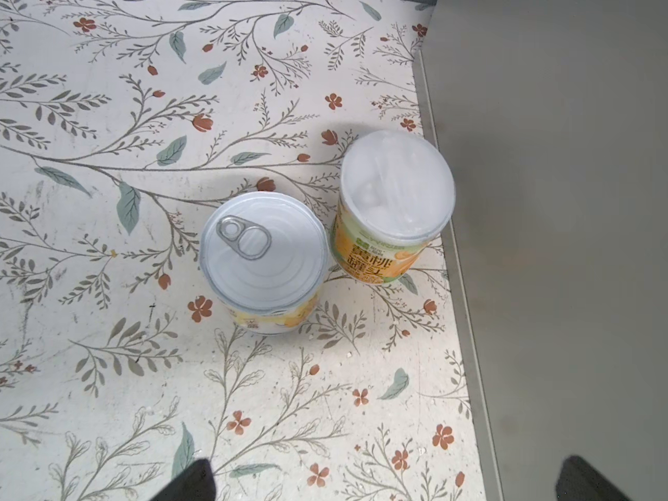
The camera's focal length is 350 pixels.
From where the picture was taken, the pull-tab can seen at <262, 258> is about 211 millimetres away.
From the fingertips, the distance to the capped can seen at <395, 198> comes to 156 millimetres.
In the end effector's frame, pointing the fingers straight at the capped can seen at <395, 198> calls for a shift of 8 millimetres to the right and 31 millimetres up.
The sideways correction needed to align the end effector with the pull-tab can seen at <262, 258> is 72 millimetres to the left.
